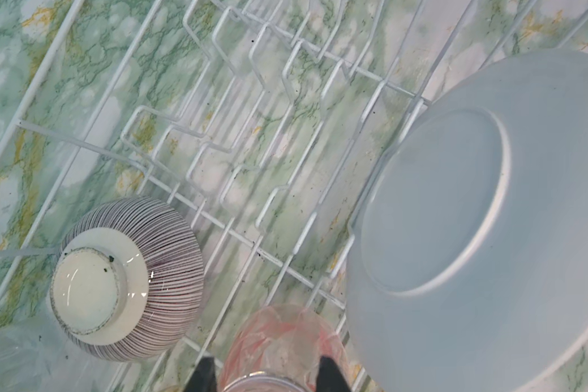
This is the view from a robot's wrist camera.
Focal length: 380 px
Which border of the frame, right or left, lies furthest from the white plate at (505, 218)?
Left
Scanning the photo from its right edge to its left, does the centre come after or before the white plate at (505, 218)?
After
